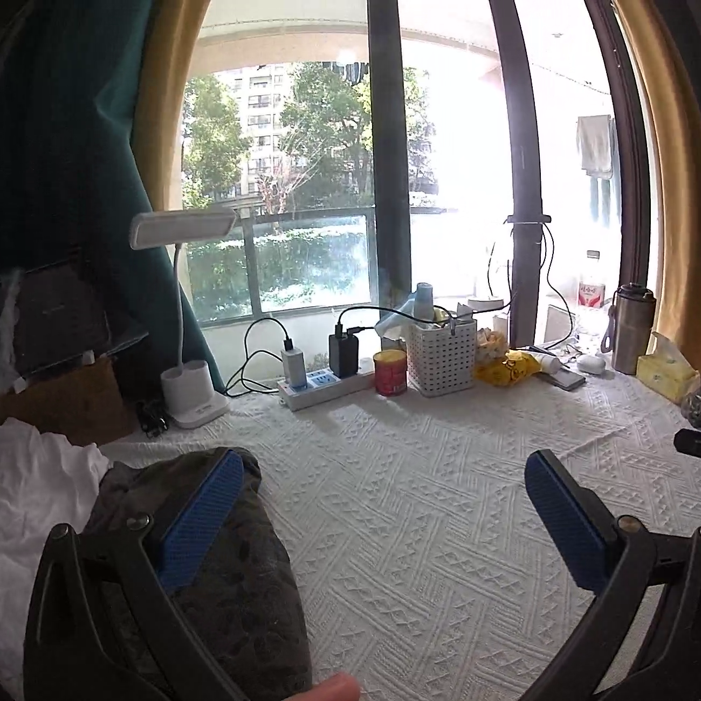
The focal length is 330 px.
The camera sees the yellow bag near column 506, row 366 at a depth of 53.6 cm.
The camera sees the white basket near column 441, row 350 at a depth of 51.3 cm.
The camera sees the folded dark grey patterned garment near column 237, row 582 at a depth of 19.7 cm.
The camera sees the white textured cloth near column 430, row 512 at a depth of 30.9 cm.
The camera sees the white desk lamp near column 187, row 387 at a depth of 47.2 cm.
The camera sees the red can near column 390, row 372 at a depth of 53.7 cm.
